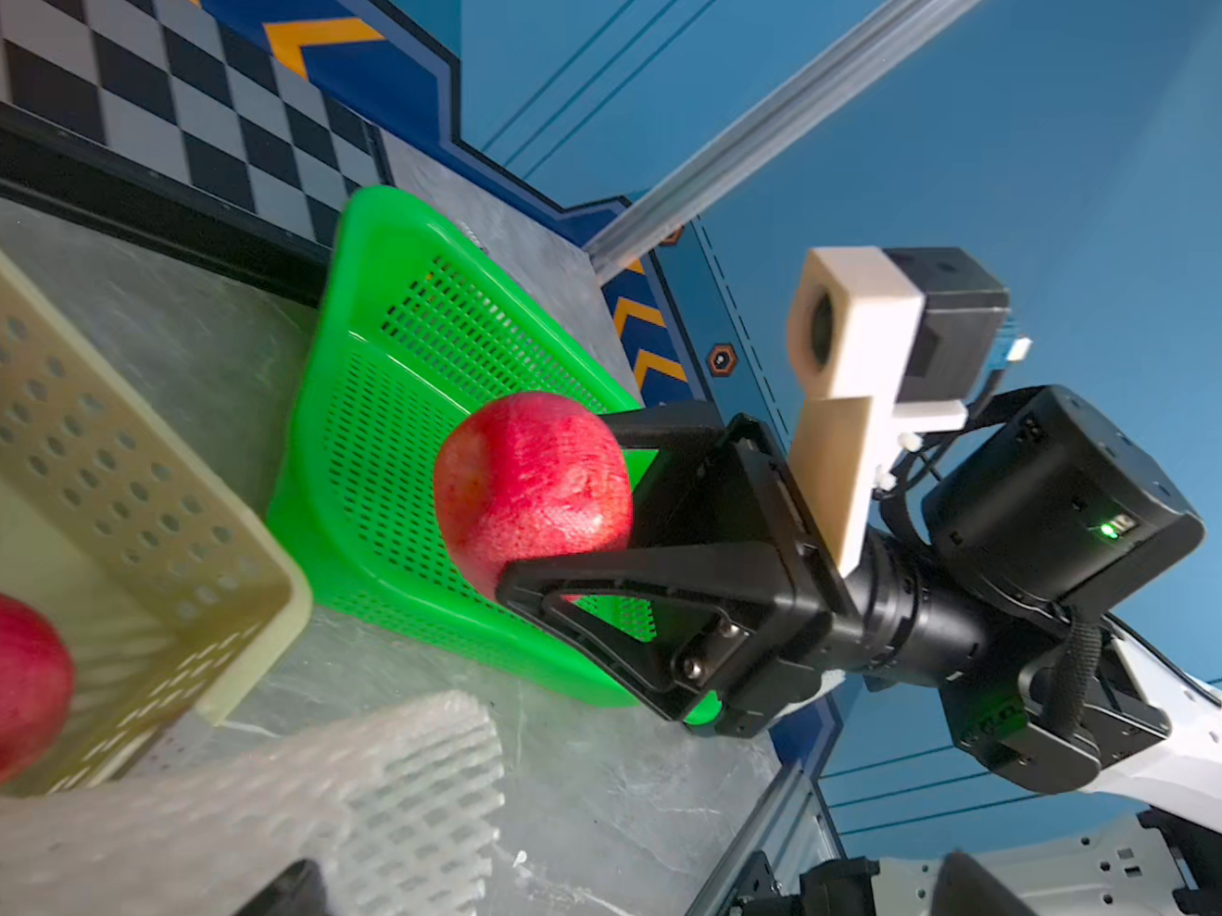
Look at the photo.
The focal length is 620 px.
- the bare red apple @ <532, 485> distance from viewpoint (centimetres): 17.1
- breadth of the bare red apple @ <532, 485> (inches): 2.2
